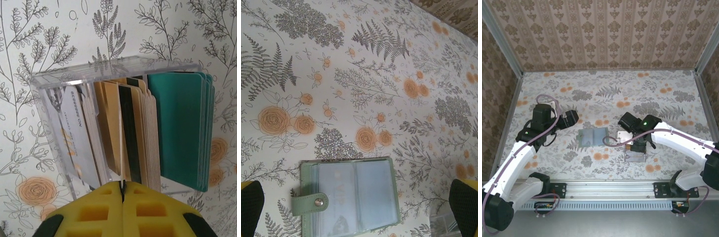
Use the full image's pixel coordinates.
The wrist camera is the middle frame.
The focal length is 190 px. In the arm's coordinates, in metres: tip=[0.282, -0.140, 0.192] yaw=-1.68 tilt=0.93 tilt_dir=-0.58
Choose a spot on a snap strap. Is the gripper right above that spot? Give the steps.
Snap strap: at (308, 202)
Going straight down, the gripper lands at: (280, 189)
Offset right in the image ≈ 0.031 m
Offset up in the image ≈ -0.015 m
Image right, in the arm's axes = (cos(yaw), sin(yaw)) = (cos(-1.68), sin(-1.68)) = (-0.109, -0.994)
Image up, in the arm's axes = (-sin(yaw), cos(yaw)) = (0.994, -0.109)
Move = offset right × image right + offset up × image up = 0.031 × (-0.109, -0.994) + (-0.015) × (0.994, -0.109) = (-0.018, -0.029) m
Target = tip + move = (0.282, -0.140) + (-0.018, -0.029) = (0.264, -0.169) m
Distance to move = √((-0.018)² + (-0.029)²) = 0.034 m
Lined up (within 0.02 m)? 0.034 ≥ 0.02, so no
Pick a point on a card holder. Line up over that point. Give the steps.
Card holder: at (351, 195)
Going straight down, the gripper lands at: (280, 189)
Offset right in the image ≈ 0.096 m
Offset up in the image ≈ -0.009 m
Image right, in the arm's axes = (cos(yaw), sin(yaw)) = (cos(-1.68), sin(-1.68)) = (-0.109, -0.994)
Image up, in the arm's axes = (-sin(yaw), cos(yaw)) = (0.994, -0.109)
Move = offset right × image right + offset up × image up = 0.096 × (-0.109, -0.994) + (-0.009) × (0.994, -0.109) = (-0.019, -0.094) m
Target = tip + move = (0.282, -0.140) + (-0.019, -0.094) = (0.263, -0.234) m
Distance to move = √((-0.019)² + (-0.094)²) = 0.096 m
Lined up before the move (within 0.02 m)? 0.096 ≥ 0.02, so no
